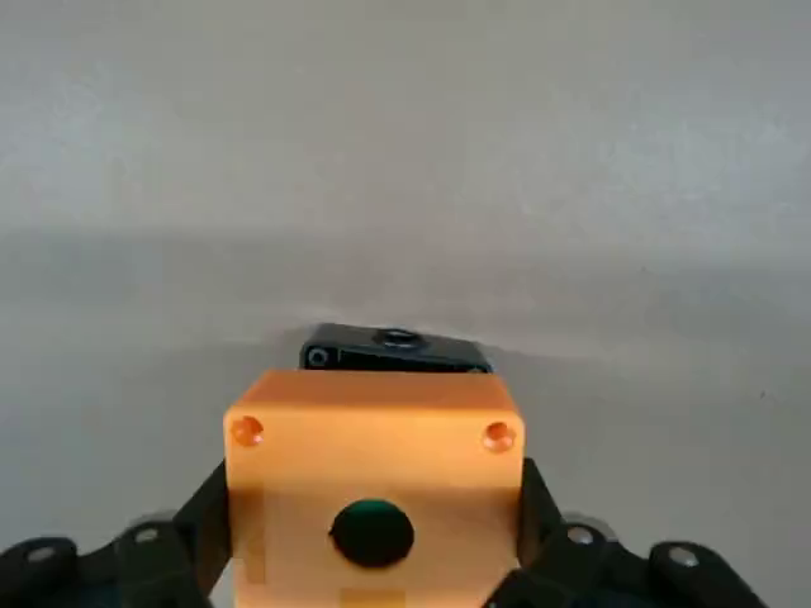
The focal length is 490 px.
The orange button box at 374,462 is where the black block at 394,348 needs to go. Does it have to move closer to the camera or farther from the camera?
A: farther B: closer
B
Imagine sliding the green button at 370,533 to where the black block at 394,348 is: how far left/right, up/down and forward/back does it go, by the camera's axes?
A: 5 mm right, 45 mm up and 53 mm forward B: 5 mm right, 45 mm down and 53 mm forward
A
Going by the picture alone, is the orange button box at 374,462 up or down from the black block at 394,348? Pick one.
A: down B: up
A
